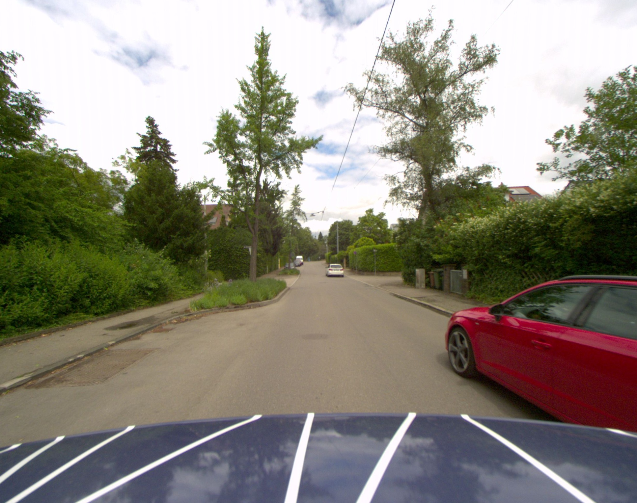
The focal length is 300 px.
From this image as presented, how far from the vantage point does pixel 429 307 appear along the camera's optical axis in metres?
10.7

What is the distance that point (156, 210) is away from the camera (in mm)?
15346

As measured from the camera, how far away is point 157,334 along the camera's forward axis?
7.24 meters

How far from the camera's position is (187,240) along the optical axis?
1617 cm

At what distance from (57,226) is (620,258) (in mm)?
16541

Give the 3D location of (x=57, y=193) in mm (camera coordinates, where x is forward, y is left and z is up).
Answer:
(11482, 10145, 2239)

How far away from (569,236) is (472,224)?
190 inches

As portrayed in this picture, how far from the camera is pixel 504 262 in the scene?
362 inches

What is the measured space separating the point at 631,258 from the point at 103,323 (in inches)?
498

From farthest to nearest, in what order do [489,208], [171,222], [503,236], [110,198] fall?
[110,198], [171,222], [489,208], [503,236]

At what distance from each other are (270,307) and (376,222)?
46882 millimetres

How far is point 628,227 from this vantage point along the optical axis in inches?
236

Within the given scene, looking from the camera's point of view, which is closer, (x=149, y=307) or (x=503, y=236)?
(x=503, y=236)

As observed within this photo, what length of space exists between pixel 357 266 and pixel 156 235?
26.9 metres

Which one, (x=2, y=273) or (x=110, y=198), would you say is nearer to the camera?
(x=2, y=273)

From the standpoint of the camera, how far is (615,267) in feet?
22.2

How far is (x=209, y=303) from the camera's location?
1013cm

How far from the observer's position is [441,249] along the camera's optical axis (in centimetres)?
1729

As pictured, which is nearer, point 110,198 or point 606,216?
point 606,216

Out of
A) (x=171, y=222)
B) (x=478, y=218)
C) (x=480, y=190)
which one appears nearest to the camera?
(x=478, y=218)

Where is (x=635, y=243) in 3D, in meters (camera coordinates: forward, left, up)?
(5.98, -6.14, 0.15)

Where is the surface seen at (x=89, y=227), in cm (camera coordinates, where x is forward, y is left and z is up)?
(1087, 846, 88)

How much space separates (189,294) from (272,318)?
752cm
